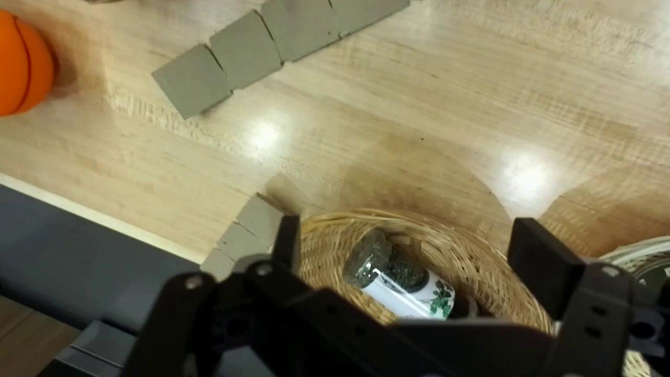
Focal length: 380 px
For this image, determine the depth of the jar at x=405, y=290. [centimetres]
29.5 centimetres
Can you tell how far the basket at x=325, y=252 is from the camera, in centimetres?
33.0 centimetres
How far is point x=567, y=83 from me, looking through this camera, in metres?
0.252 metres
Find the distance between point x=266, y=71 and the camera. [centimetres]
29.5 centimetres
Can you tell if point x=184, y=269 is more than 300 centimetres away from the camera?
no
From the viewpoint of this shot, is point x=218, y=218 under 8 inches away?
no
